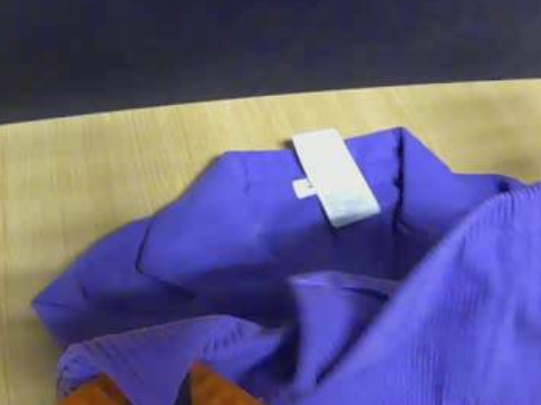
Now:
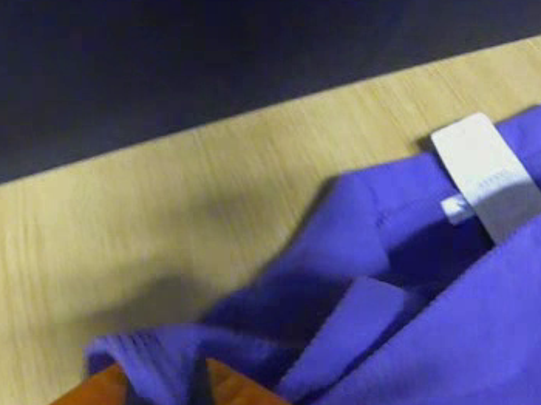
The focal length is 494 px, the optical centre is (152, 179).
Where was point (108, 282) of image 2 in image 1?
[48, 203]
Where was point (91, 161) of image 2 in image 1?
[51, 117]
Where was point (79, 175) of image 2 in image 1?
[37, 127]
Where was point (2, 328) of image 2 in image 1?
out of view
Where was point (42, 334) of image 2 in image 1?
out of view
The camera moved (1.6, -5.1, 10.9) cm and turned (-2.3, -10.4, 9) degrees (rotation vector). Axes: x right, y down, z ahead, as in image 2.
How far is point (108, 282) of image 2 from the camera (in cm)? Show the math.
In image 1: (48, 203)
Lens distortion: too large to triangulate
Estimated depth ≈ 26.3 cm
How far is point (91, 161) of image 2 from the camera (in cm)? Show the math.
In image 1: (51, 117)
Lens distortion: too large to triangulate
Estimated depth ≈ 29.6 cm
